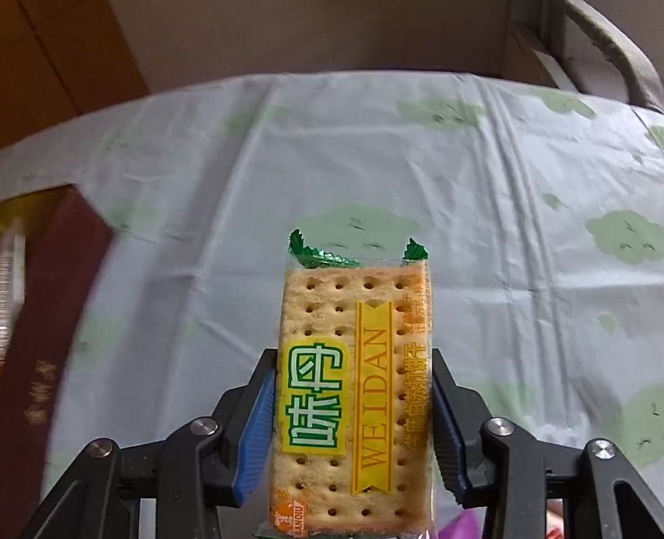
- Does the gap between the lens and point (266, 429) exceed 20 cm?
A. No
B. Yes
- A. No
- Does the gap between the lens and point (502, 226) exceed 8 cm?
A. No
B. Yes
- B. Yes
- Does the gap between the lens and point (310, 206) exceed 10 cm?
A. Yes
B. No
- A. Yes
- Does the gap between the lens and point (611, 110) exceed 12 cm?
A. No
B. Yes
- B. Yes
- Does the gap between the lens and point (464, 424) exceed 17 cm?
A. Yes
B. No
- B. No
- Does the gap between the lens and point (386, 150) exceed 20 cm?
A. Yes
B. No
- A. Yes
